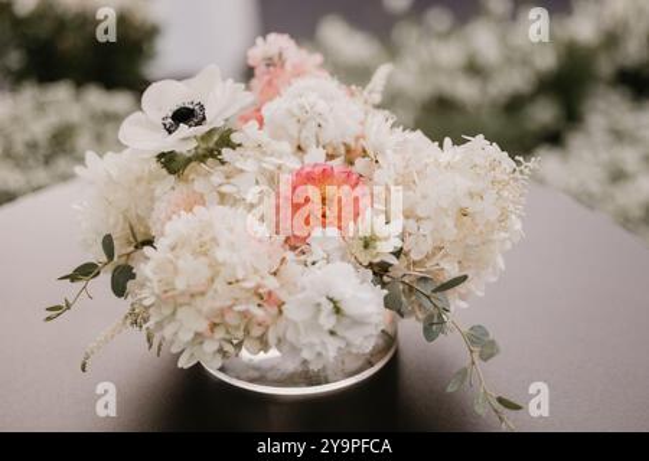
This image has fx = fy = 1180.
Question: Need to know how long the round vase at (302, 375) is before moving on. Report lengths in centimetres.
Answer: 13.8

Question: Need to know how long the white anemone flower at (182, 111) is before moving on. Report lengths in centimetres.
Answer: 9.4

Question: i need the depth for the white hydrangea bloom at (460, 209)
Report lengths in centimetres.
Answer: 78.6

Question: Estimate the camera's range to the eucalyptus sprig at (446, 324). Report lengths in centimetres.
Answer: 83.2

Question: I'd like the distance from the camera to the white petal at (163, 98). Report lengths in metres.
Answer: 0.856

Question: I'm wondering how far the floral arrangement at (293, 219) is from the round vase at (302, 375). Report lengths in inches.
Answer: 6.1

